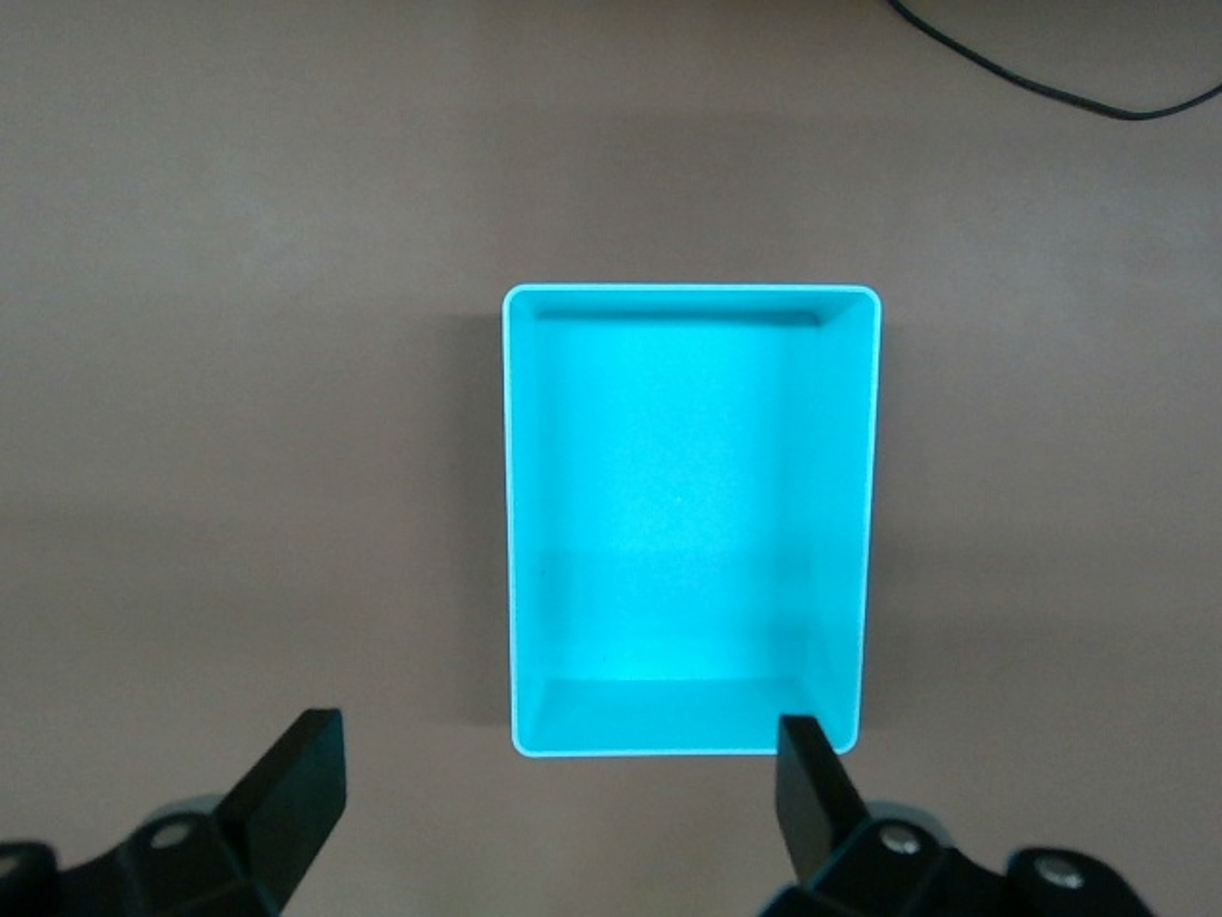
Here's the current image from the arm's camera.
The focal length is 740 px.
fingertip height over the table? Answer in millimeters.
419 millimetres

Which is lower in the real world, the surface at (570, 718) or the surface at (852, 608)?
The surface at (570, 718)

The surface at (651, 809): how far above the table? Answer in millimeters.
0 millimetres

